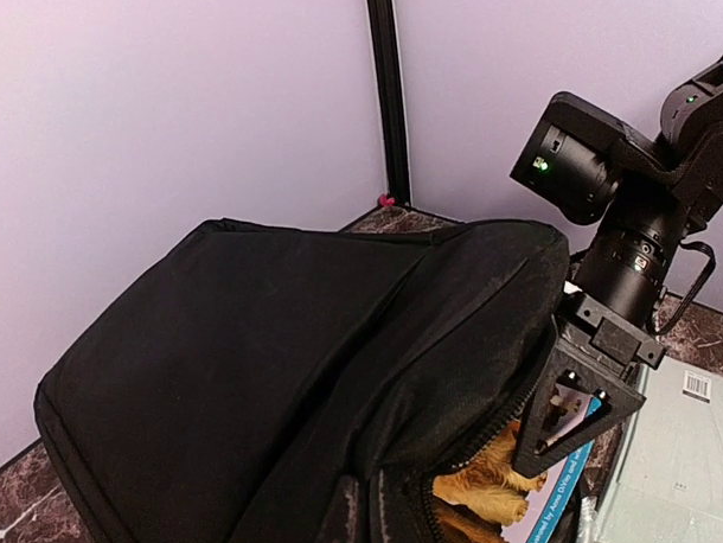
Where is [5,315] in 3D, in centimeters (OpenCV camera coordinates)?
(-38.8, 4.8, 32.2)

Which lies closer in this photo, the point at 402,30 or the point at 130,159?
the point at 130,159

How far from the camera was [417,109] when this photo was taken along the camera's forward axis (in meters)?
0.663

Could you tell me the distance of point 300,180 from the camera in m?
0.596

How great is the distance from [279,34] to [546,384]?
52.3 centimetres

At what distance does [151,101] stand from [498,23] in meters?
0.471

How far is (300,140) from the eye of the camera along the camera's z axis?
0.574m

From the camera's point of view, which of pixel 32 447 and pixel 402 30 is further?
pixel 402 30

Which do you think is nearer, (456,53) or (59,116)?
(59,116)

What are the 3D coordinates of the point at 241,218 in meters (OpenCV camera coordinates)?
(-0.164, -0.072, 0.536)

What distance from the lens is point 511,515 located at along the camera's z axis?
8.00 inches

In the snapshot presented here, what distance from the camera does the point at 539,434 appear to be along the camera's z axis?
7.86 inches

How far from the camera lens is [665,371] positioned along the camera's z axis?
31.7cm

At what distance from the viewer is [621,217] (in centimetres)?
20.7

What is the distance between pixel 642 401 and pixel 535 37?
0.494 metres

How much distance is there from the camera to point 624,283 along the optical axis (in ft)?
0.641
